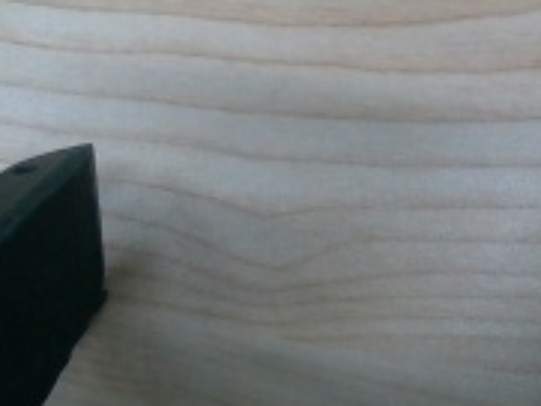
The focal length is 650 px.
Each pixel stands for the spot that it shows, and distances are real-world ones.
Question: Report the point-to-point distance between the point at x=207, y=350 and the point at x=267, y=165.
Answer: 3.2 cm

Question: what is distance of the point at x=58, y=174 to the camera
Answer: 8.1 cm

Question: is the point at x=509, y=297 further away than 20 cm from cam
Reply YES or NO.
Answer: NO

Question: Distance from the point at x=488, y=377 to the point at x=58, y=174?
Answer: 6.6 cm

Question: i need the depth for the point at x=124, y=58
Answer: 12.0 cm

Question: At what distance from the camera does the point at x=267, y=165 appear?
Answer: 11.0 cm

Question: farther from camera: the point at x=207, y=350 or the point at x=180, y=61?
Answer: the point at x=180, y=61

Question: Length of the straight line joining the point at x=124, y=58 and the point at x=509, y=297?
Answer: 7.9 cm

